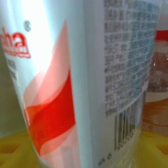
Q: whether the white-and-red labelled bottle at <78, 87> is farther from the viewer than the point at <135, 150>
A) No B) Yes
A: A
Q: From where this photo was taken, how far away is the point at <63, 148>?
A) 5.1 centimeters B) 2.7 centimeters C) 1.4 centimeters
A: A
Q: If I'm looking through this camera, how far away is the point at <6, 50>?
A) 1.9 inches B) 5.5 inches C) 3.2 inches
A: A
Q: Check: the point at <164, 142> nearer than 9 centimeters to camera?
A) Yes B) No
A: A
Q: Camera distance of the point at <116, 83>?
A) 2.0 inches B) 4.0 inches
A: A
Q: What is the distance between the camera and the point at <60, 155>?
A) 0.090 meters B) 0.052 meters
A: B
